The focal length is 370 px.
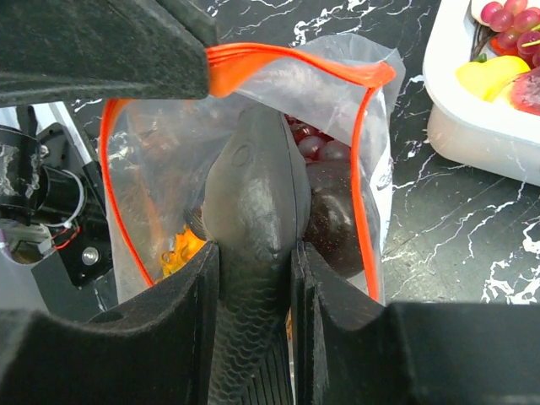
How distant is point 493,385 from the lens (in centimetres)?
2.9

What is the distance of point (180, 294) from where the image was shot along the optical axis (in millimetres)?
86

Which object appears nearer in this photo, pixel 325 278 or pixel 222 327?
pixel 325 278

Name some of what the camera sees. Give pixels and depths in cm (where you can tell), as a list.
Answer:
- grey toy fish [256, 186]: 13.3 cm
- orange pineapple [180, 245]

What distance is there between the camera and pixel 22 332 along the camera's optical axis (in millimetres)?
32

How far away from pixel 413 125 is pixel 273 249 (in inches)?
11.47

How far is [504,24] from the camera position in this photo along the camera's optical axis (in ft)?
1.047

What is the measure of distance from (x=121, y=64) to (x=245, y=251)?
0.239 feet

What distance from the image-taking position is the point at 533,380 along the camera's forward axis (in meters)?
0.029

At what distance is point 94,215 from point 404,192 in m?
0.338

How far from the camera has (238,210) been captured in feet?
0.435

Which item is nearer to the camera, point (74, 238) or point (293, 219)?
point (293, 219)

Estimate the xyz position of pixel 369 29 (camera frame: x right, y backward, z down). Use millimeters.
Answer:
(108, -395, -187)

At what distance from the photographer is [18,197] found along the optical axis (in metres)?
0.314

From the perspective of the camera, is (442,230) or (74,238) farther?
(74,238)

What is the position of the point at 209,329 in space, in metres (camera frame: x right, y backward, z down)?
(-0.017, -0.101, 0.035)

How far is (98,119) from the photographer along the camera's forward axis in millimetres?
448

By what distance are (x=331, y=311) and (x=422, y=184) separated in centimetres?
31.3
